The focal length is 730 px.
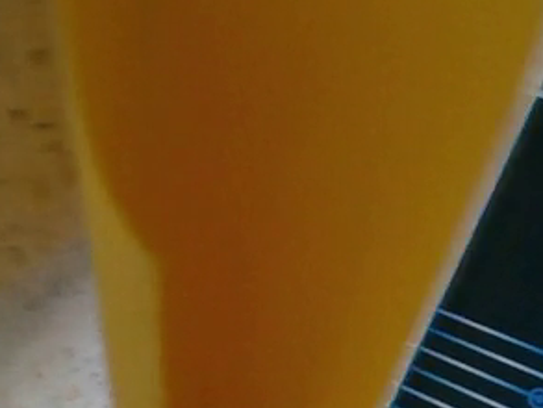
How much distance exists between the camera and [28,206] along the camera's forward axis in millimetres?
101

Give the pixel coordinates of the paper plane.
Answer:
(315,86)

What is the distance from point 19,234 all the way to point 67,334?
0.026 metres

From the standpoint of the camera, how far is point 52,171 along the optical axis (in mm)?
103

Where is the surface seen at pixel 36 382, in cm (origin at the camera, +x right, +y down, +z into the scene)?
(-3.9, 3.0, 11.7)

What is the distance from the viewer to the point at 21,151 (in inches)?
3.77

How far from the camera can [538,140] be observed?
71.4 centimetres

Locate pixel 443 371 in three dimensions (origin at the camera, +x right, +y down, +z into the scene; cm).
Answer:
(14.1, 14.0, 61.6)

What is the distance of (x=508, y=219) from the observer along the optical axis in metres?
0.677

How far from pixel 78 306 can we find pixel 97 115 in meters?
0.035

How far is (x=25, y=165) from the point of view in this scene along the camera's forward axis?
3.82 inches

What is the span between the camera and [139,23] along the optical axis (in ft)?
0.342

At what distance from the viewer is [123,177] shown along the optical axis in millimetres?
107

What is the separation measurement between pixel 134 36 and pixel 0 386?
57 mm
